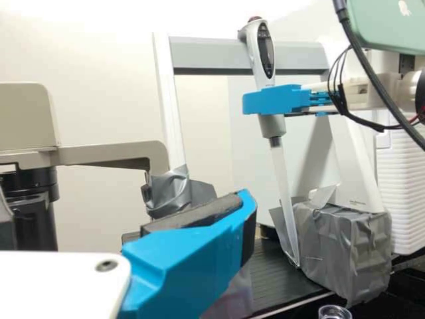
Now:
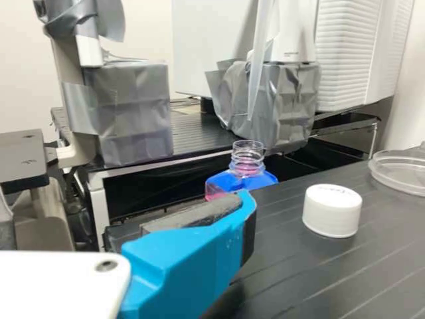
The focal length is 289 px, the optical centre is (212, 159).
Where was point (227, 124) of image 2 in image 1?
[296, 263]
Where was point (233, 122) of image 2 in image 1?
[303, 264]
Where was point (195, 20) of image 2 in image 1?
[254, 158]
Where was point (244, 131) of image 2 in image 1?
[317, 276]
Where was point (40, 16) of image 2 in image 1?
[146, 200]
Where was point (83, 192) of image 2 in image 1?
out of view
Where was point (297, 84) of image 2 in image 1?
[370, 233]
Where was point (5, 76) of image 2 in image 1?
[85, 205]
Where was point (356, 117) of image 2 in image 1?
out of view
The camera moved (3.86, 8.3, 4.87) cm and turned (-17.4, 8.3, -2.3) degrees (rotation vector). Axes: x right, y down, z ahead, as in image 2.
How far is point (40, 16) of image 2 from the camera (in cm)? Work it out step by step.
Same point in image 1: (146, 200)
Lens distortion: small
Corrected for the turn = (146, 200) rotated by (17.4, -8.3, 2.3) degrees = (100, 108)
Parallax in y = 108 − 16 = 92 px
Pixels from centre = 108 − 159 = -51 px
Depth = (focal length × move down − pixels from centre × move ahead) ÷ parallax = (289 × 8.3 − (-51) × 4.87) ÷ 92 = (2398.7 − (-248.37)) ÷ 92 = 2647.07 ÷ 92 = 28.8 cm
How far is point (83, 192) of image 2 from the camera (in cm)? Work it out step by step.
Same point in image 1: out of view, so can't triangulate
Depth by eye ≈ 35.8 cm
